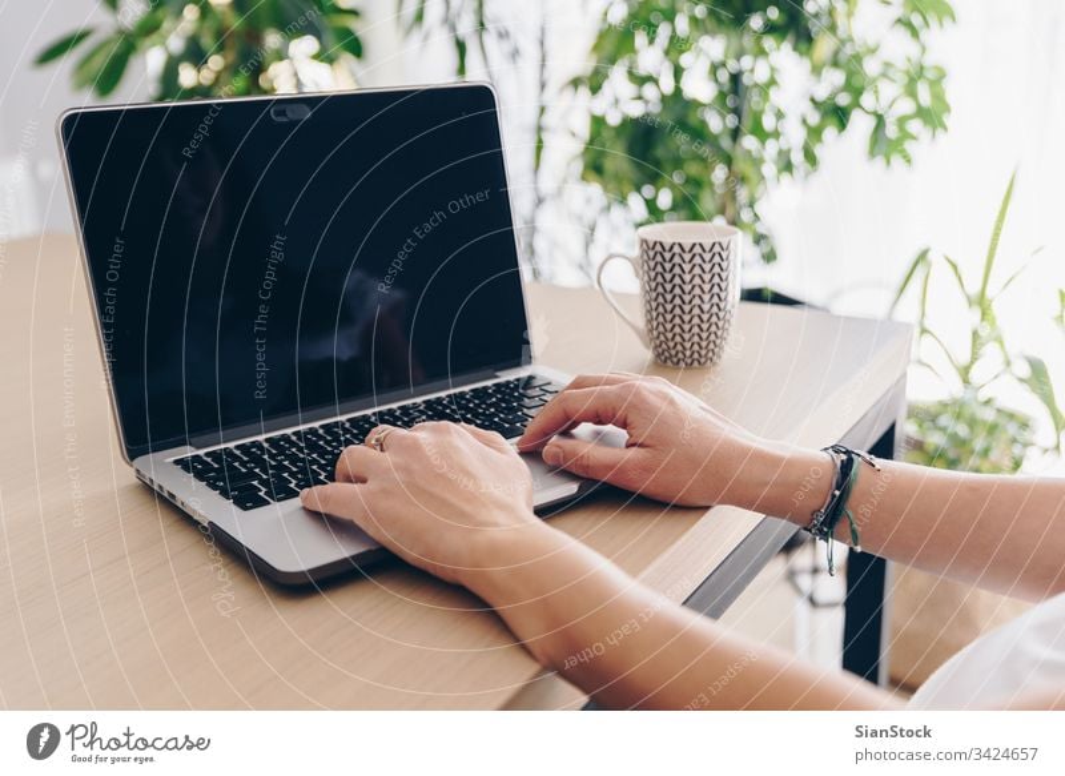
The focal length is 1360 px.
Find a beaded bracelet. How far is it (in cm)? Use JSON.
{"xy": [839, 499], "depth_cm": 84.7}
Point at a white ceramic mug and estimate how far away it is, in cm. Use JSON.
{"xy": [684, 289], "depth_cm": 97.9}
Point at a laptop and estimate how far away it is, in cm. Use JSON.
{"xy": [301, 296], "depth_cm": 90.1}
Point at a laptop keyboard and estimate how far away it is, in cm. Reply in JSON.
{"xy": [330, 437], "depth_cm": 85.5}
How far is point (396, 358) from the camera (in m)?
0.930
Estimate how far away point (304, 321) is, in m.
0.902
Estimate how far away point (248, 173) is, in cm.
87.3
